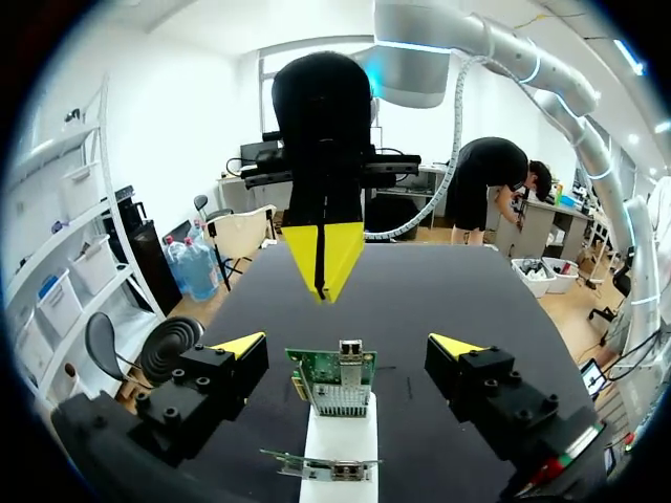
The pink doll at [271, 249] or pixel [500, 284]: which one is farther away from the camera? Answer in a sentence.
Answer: The camera can't see the pink doll from here.
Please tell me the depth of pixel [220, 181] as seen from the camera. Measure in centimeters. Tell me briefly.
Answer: About 224.0 cm from the camera.
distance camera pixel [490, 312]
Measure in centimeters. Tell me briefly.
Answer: Maybe 35.0 cm.
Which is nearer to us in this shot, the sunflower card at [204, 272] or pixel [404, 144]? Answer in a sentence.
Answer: The camera can't see the sunflower card from here.
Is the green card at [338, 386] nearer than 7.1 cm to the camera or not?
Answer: no
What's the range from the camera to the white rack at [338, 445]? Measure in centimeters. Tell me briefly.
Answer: 17.8 cm.
